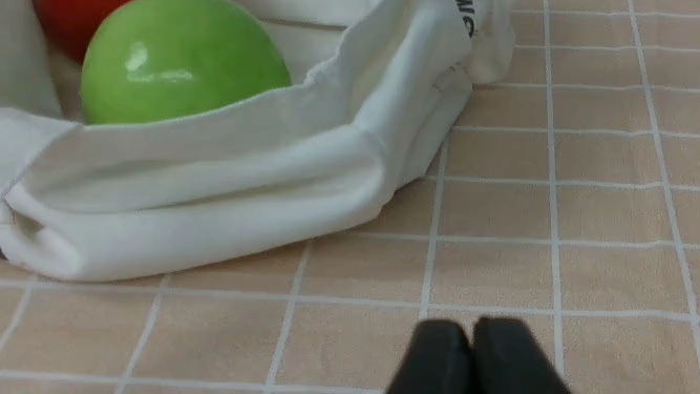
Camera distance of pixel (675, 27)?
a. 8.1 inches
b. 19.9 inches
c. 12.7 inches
b
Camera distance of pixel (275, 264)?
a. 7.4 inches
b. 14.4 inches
b
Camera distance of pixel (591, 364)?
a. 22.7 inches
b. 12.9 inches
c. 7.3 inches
b
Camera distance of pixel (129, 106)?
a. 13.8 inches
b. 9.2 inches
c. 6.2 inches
a
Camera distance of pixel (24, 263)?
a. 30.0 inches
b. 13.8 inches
b
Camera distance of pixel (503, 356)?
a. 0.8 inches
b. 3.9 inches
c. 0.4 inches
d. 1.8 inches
b
